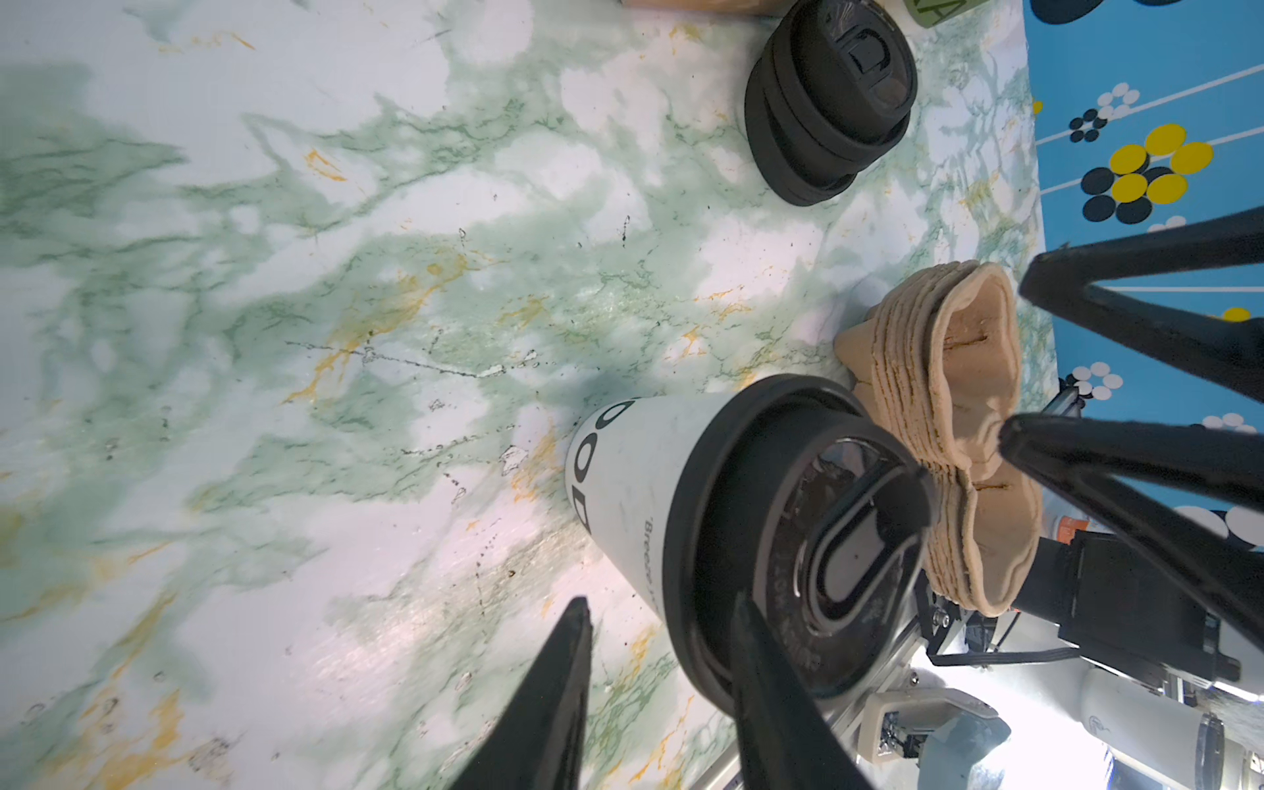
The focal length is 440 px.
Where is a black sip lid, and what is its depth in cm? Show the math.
Position in the image: (831, 89)
Opposite edges: (772, 37), (879, 157)
Apparent size = √((879 − 772)² + (157 − 37)²) = 161 px
Real size ≈ 8.1 cm
Depth = focal length × real size / apparent size = 440 × 8.1 / 161 = 22.1 cm
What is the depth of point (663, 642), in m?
0.232
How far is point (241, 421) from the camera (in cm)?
14.2
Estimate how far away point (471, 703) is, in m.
0.181
